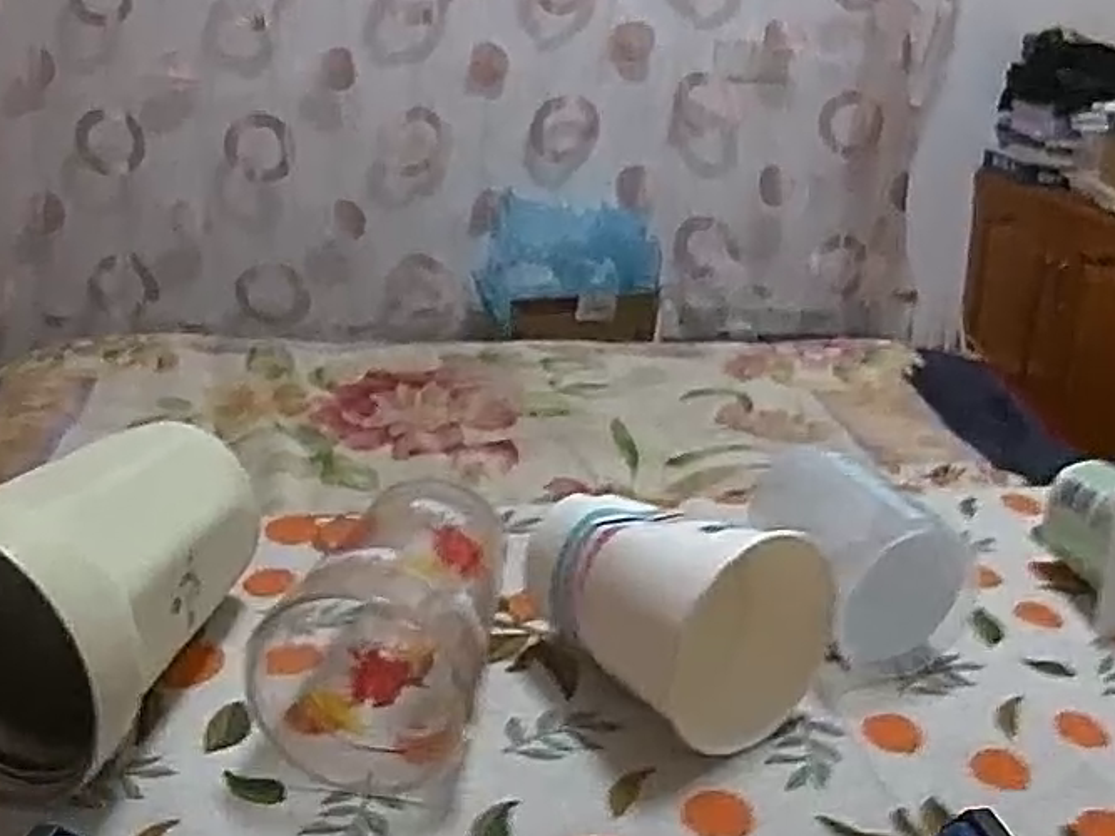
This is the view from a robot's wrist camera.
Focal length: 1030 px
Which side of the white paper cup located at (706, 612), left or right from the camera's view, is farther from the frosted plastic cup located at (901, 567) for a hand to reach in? left
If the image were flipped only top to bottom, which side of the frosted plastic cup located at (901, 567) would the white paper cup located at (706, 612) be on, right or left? left
